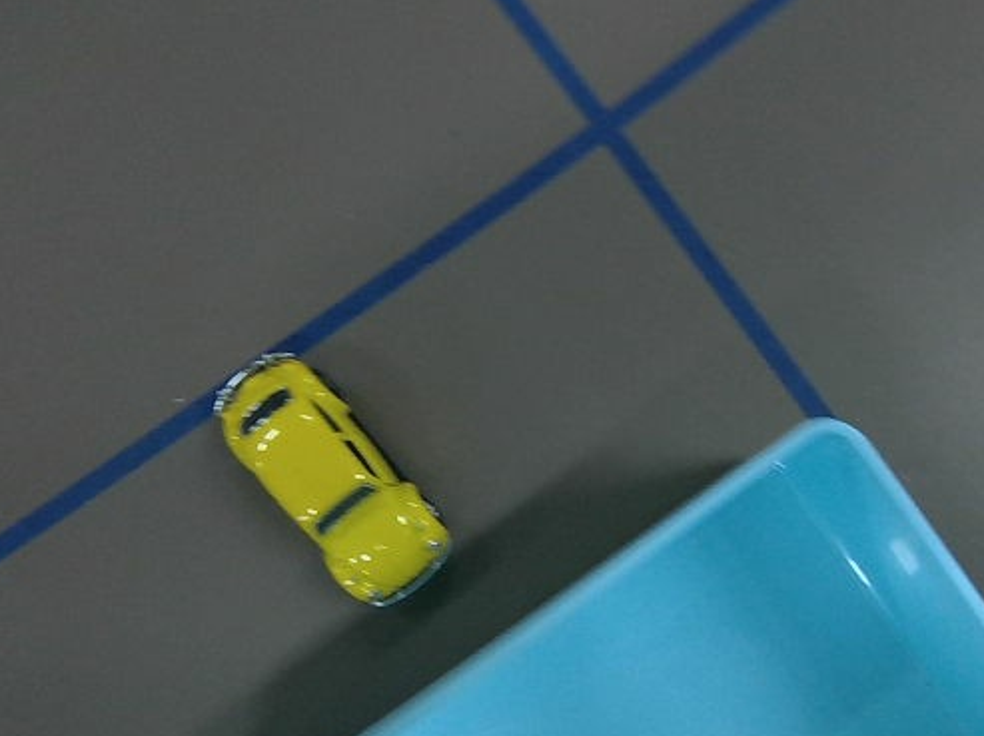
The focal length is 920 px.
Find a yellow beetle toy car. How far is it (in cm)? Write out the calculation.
Position in the image: (292, 431)
Opposite edges: (241, 369), (418, 585)
Apparent size = sqrt((418 - 241)**2 + (585 - 369)**2) = 279 px
True size ~ 11.8 cm
Depth = focal length * true size / apparent size = 920 * 11.8 / 279 = 38.9 cm
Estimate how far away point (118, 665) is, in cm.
39.8
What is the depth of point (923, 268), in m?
0.400
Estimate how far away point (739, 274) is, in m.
0.402
